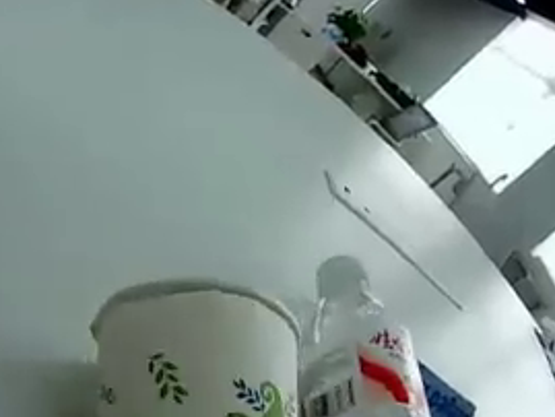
Between the point at (143, 325) and the point at (483, 44), the greater distance from the camera belongs to the point at (483, 44).
Measured from the camera, the point at (302, 19) is 2.868 metres away.
Looking at the point at (225, 228) and the point at (314, 85), what sits nearer the lens is the point at (225, 228).
The estimated depth of the point at (459, 205) from the camera is 1.695 metres.
The point at (79, 137) is at a depth of 0.227 metres.
